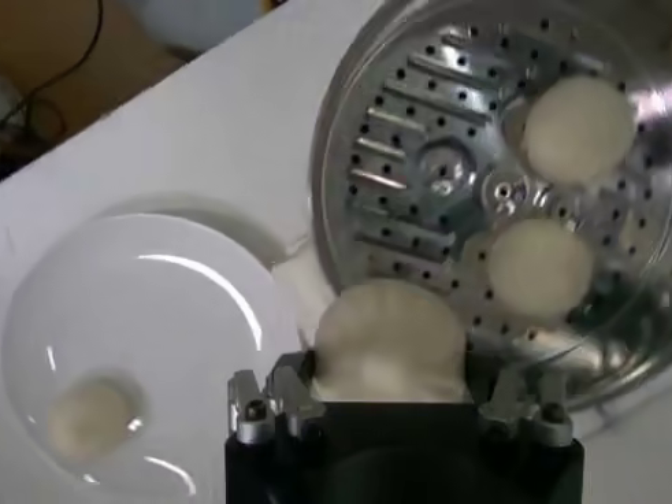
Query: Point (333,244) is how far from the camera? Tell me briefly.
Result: It's 11.0 inches away.
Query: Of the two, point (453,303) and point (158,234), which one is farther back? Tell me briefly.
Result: Point (158,234) sits farther back.
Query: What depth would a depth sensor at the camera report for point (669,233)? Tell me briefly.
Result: I'd estimate 13.1 inches.
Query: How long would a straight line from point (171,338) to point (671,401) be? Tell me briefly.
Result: Best guess: 23.6 inches.
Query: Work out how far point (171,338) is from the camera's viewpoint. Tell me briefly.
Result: Around 20.0 inches.
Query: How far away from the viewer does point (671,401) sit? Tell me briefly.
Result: About 20.3 inches from the camera.
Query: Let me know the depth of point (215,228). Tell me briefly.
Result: The depth is 19.5 inches.
